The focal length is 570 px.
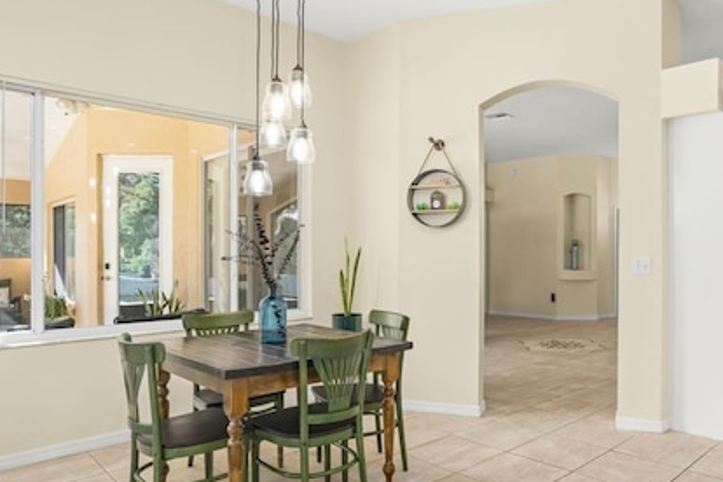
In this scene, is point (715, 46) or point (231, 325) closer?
point (231, 325)

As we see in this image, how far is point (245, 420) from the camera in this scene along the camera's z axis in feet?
8.52

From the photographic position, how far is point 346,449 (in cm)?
268

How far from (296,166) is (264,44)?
973 mm

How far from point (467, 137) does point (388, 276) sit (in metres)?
1.25

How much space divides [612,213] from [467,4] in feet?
22.7

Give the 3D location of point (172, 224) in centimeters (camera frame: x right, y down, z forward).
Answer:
(-139, -12, 452)

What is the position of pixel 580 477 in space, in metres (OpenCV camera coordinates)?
(1.16, 1.26, 2.84)

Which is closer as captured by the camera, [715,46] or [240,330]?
[240,330]

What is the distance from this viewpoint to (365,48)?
4763mm

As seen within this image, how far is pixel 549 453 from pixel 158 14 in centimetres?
375

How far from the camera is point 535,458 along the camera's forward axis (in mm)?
3157

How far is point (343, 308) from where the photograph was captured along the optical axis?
15.6ft

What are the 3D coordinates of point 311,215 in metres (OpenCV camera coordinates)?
(-0.38, -0.20, 4.74)

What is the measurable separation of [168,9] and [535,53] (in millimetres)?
2509

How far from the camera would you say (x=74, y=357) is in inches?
145

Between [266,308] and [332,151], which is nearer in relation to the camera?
[266,308]

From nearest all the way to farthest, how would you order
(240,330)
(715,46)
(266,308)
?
1. (266,308)
2. (240,330)
3. (715,46)

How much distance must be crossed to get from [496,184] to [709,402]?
7445 mm

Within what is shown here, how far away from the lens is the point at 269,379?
8.04 feet

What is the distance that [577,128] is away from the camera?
298 inches

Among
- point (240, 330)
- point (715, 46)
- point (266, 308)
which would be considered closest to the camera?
point (266, 308)

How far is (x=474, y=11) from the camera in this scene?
4.19 metres
